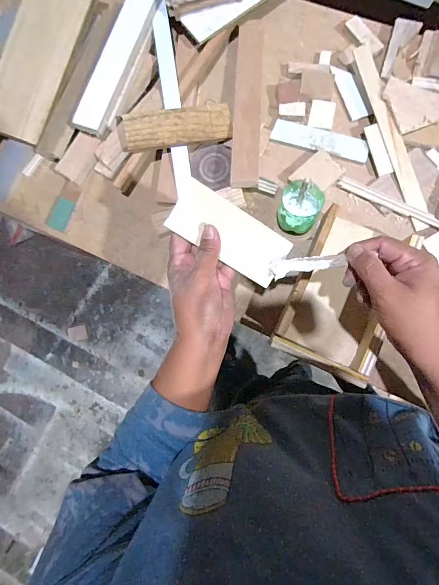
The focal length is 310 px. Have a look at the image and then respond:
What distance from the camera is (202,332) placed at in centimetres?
30.1

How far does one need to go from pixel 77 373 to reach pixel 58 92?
3.301ft

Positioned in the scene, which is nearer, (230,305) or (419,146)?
(230,305)

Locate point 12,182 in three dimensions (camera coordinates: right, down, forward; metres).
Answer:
(-0.341, -0.181, 0.513)

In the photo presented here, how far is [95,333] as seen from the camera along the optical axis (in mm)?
1239

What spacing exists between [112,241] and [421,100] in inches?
20.09

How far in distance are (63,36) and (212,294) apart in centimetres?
51.7

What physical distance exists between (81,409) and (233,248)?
1.151m

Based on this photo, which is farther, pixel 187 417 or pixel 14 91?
pixel 14 91

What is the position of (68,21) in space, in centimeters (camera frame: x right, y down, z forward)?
(-24.2, -43.5, 49.8)

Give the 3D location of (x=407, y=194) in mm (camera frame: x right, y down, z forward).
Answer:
(275, -144, 456)

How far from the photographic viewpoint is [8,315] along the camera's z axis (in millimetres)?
1228

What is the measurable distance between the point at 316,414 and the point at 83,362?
1107 mm

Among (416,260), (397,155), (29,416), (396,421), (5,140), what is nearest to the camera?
(416,260)

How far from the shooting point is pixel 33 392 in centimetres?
121.2

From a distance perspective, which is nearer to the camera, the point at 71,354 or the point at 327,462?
the point at 327,462

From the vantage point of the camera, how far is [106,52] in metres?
0.466

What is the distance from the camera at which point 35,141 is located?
494mm

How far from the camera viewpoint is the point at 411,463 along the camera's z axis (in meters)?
0.247

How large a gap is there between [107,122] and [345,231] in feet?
1.274

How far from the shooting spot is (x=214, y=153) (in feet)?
1.629

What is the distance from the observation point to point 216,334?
1.016 ft

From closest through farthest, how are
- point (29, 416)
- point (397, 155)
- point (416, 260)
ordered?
point (416, 260), point (397, 155), point (29, 416)
